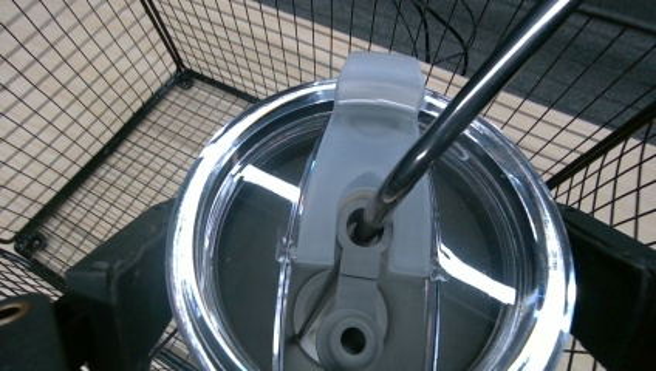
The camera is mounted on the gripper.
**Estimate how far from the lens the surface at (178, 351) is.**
22 cm

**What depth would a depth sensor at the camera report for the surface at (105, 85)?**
32 cm

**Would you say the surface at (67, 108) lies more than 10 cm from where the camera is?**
yes

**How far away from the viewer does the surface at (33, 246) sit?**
25 cm

